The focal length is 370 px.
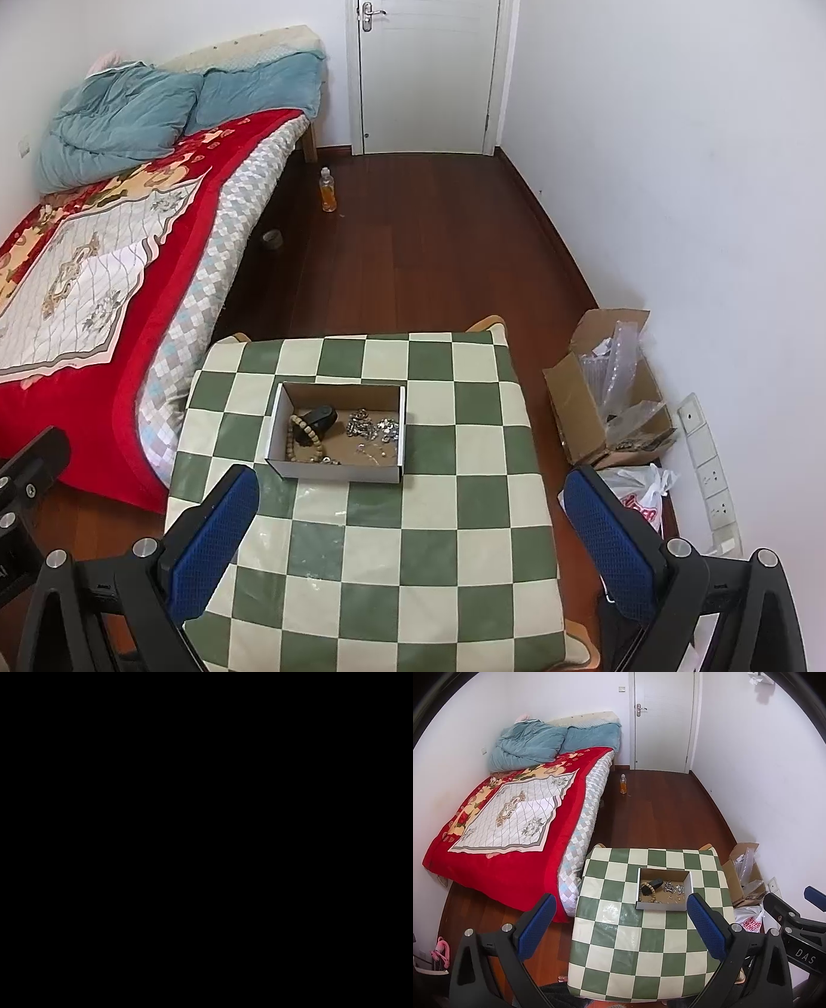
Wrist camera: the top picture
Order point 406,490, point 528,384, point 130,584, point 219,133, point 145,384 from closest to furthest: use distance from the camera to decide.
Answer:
1. point 130,584
2. point 406,490
3. point 145,384
4. point 528,384
5. point 219,133

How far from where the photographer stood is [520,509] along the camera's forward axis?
0.462m

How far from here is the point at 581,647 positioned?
1.111 feet

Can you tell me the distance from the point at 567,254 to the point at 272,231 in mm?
1298

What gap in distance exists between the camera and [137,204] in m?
0.975

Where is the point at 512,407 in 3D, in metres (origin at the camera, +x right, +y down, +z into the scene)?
(0.160, 0.113, 0.569)

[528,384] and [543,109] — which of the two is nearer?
[528,384]

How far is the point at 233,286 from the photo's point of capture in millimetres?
1371

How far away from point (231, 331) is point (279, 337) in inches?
7.83

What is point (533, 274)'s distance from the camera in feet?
4.823

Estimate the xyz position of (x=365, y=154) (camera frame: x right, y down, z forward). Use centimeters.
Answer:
(-30.5, -118.9, 220.2)

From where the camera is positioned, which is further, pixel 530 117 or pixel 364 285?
pixel 530 117

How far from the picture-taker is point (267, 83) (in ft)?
4.968

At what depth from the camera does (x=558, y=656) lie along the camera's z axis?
1.045 ft

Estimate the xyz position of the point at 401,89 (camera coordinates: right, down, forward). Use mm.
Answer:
(-62, -1497, 1871)

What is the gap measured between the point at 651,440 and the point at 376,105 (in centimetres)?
220.9

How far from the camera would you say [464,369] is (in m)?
0.614

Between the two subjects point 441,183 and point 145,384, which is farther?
point 441,183

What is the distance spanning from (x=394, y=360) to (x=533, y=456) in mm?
277

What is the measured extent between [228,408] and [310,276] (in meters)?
0.937

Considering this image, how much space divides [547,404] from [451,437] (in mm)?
659

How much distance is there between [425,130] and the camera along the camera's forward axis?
211.5 centimetres

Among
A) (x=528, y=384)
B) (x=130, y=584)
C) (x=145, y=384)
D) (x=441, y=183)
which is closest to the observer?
(x=130, y=584)
